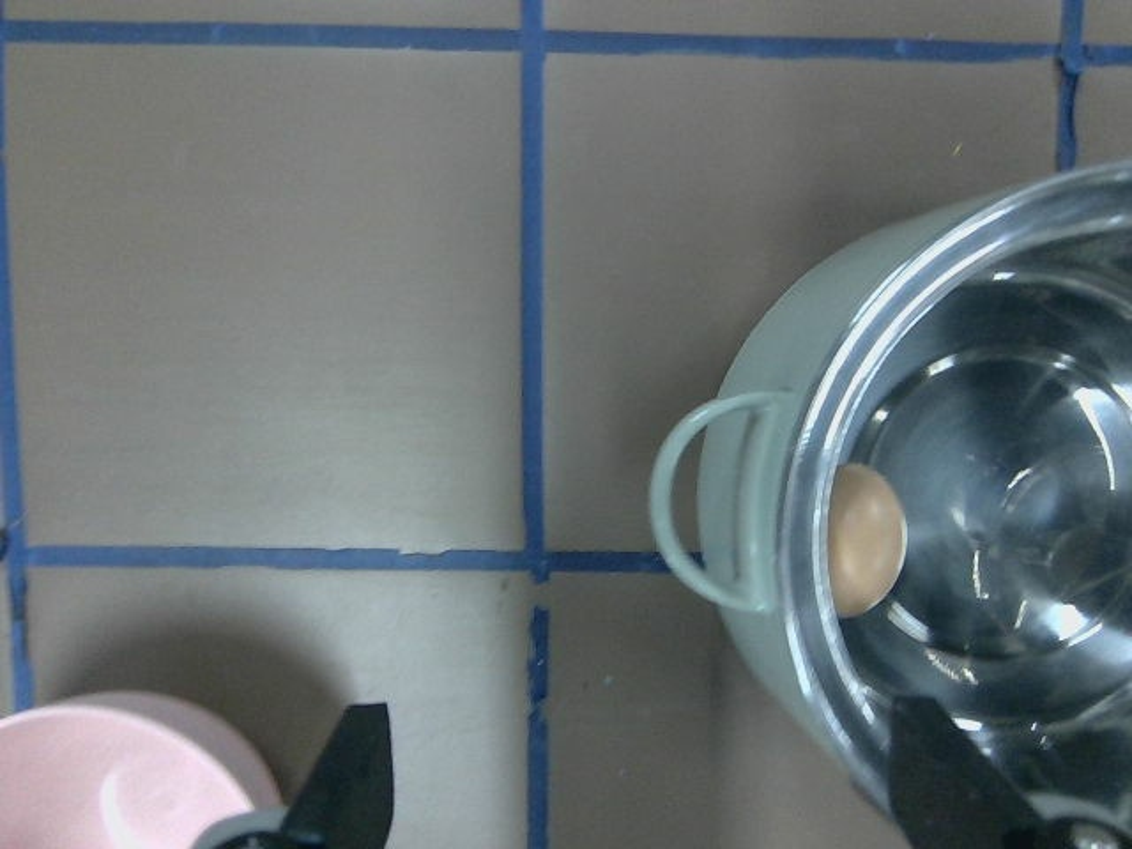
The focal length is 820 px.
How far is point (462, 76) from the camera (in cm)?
36.6
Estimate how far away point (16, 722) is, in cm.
31.6
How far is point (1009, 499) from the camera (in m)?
0.35
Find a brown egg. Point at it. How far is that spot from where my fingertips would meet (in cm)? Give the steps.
Where the fingertips would meet: pixel (634, 721), depth ≈ 16.0 cm
Brown egg: pixel (867, 513), depth ≈ 30.7 cm
Forward = object depth - fingertip depth = 30.7 - 16.0 = 14.7 cm
Right of the fingertips ≈ 9.8 cm
Down from the fingertips ≈ -2.5 cm
Total distance = sqrt(forward^2 + right^2 + down^2) = sqrt(14.7^2 + 9.8^2 + (-2.5)^2) = 17.8 cm
